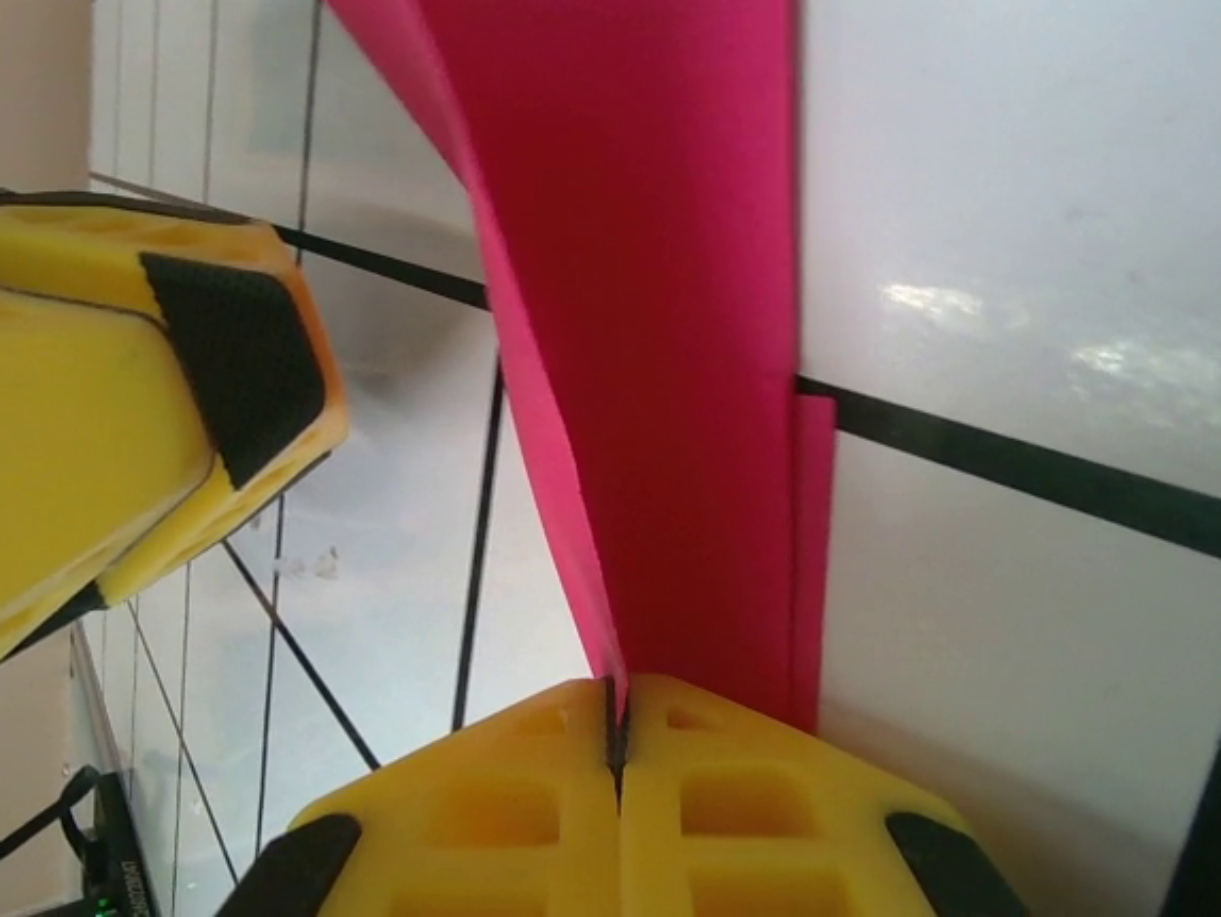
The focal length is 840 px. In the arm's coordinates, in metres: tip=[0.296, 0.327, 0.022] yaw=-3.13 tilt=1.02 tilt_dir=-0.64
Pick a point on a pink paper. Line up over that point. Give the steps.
Pink paper: at (586, 49)
Spot straight below the gripper: (684, 710)
Error right in the image ≈ 0.002 m
Error up in the image ≈ 0.076 m
Image right, in the arm's axes = (cos(yaw), sin(yaw)) = (cos(-3.13), sin(-3.13)) = (-1.000, -0.012)
Image up, in the arm's axes = (-sin(yaw), cos(yaw)) = (0.012, -1.000)
Move = error right × image right + error up × image up = 0.002 × (-1.000, -0.012) + 0.076 × (0.012, -1.000) = (-0.001, -0.076) m
Target = tip + move = (0.296, 0.327) + (-0.001, -0.076) = (0.295, 0.251) m
Length of the move = √((-0.001)² + (-0.076)²) = 0.076 m
Lined up before the move (within 0.02 m)? 0.076 ≥ 0.02, so no
